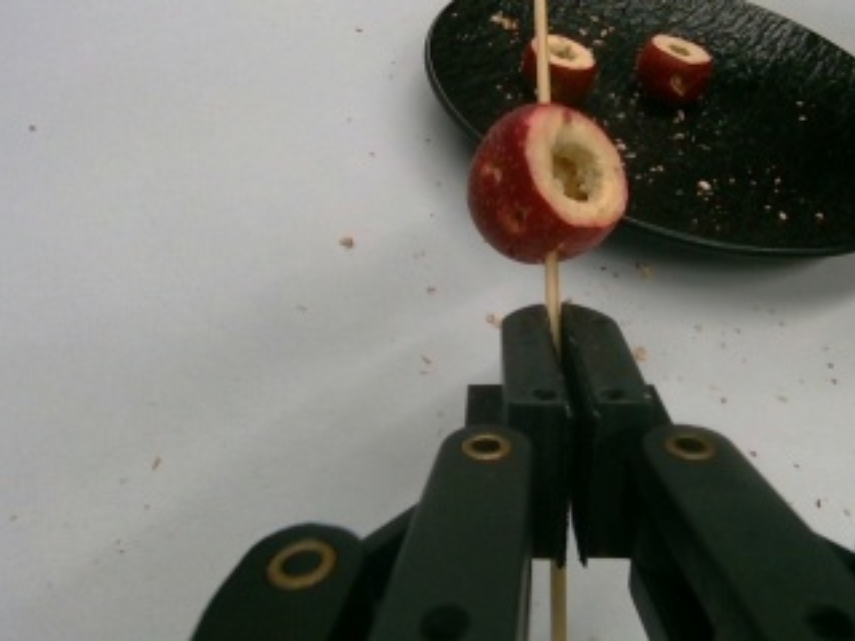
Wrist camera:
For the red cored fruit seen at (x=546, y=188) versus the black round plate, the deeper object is the black round plate.
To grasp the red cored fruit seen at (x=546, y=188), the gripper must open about 0.025 meters.
